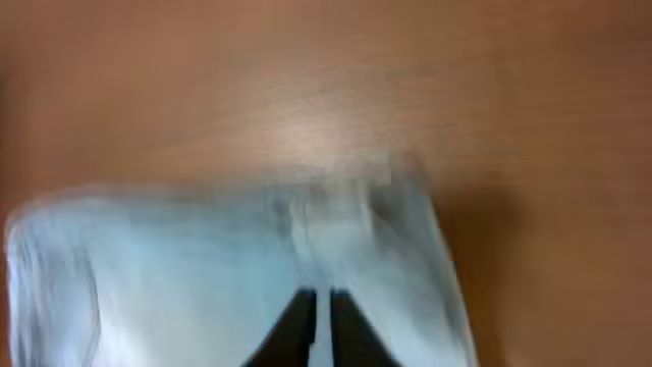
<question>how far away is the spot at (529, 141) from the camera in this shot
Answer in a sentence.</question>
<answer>Measured from the camera, the spot at (529, 141) is 4 in away.</answer>
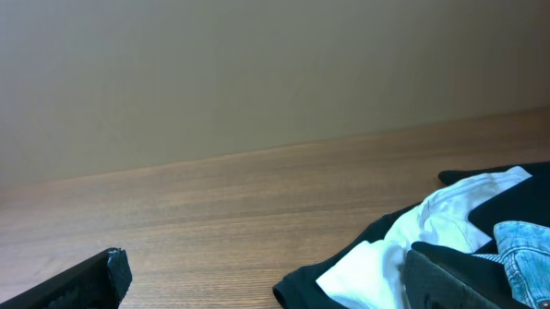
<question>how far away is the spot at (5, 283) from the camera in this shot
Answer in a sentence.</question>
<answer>Measured from the camera, the spot at (5, 283) is 16 in away.</answer>
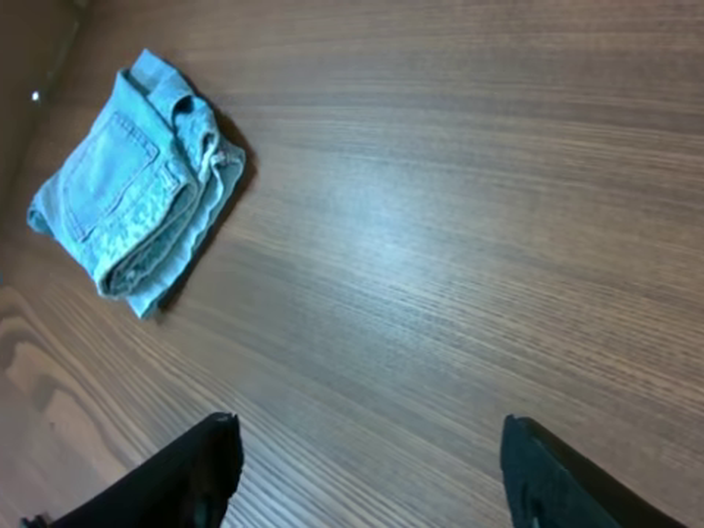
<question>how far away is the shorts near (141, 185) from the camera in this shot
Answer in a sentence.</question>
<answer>Measured from the camera, the shorts near (141, 185) is 20 in away.</answer>
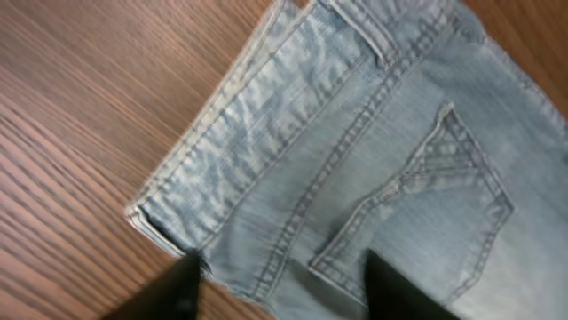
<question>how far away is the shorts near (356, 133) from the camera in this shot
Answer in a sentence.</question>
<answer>Measured from the camera, the shorts near (356, 133) is 8 in away.</answer>
